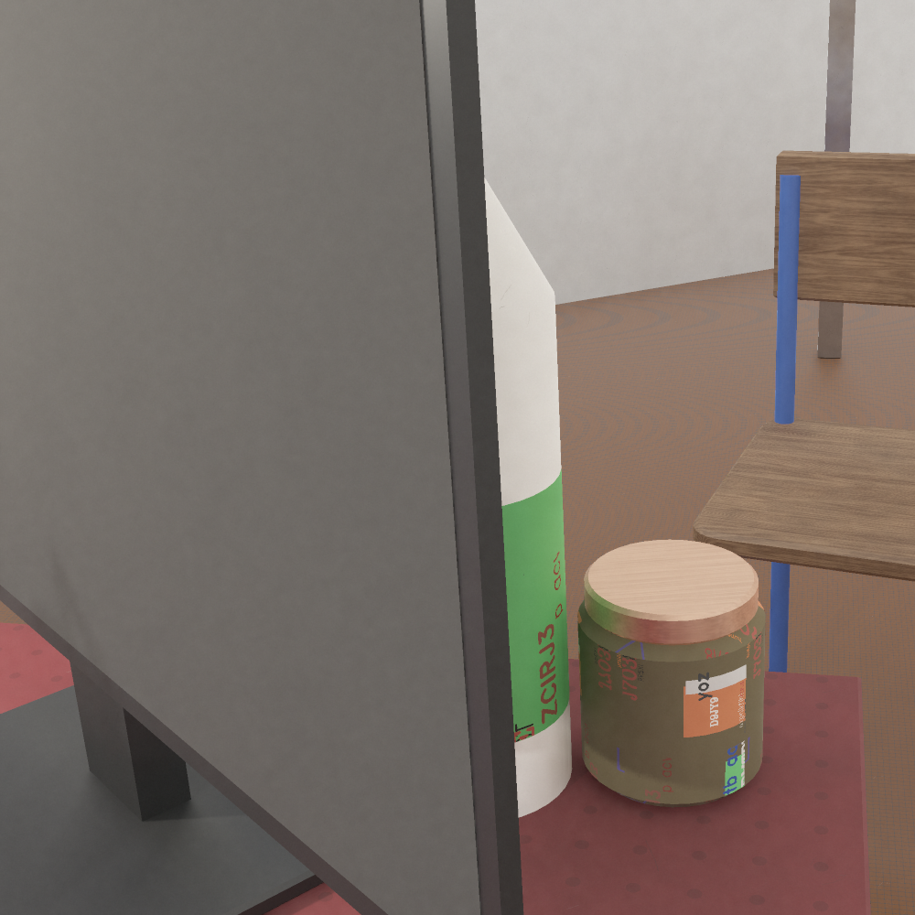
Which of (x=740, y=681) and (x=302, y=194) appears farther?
(x=740, y=681)

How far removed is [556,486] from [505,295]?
0.307 feet

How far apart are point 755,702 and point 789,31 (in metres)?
3.999

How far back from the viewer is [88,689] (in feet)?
2.210

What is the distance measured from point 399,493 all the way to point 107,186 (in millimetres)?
166

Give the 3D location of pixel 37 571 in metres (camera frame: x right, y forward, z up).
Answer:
(-0.185, 0.651, -0.050)

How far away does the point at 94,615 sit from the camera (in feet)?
1.995

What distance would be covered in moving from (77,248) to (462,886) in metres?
0.254

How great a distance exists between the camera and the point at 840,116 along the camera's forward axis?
353.8 cm

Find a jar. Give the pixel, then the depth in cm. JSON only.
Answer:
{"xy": [672, 672], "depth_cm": 63.5}

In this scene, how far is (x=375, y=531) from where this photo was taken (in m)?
0.405

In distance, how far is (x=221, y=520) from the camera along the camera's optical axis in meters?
0.483

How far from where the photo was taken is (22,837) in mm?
660

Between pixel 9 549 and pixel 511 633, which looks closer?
pixel 511 633

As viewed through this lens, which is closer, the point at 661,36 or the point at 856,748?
the point at 856,748

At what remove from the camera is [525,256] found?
601 mm

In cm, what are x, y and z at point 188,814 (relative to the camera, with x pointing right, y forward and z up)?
(-12.2, 66.9, -16.2)

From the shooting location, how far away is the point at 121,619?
23.01 inches
